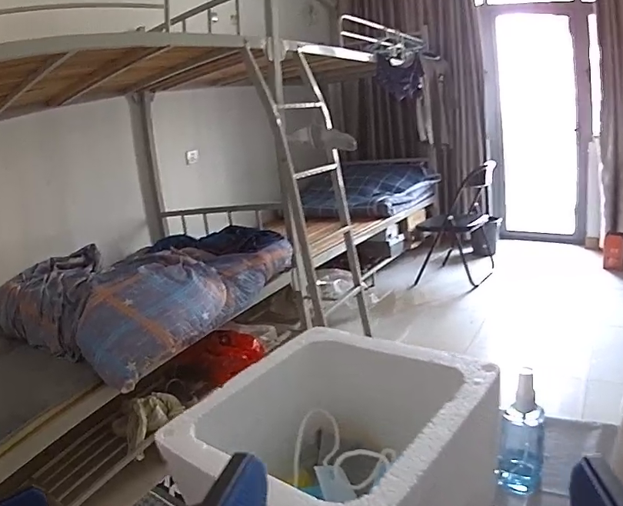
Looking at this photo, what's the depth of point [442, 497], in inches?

9.4 inches.

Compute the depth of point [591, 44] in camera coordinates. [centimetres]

It's about 298.1 centimetres away.

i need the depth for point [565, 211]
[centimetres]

It's roughly 344.1 centimetres from the lens.

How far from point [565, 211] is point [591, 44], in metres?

Approximately 1.431 metres.

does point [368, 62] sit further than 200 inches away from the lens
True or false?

false

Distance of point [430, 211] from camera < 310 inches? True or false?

true

